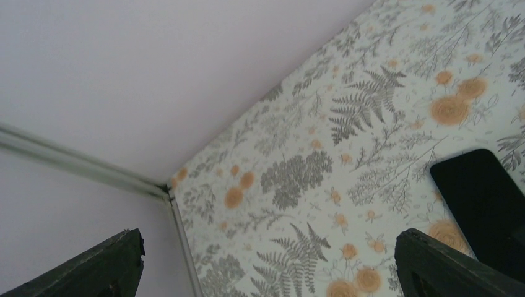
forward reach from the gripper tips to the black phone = 181 mm
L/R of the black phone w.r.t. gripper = right
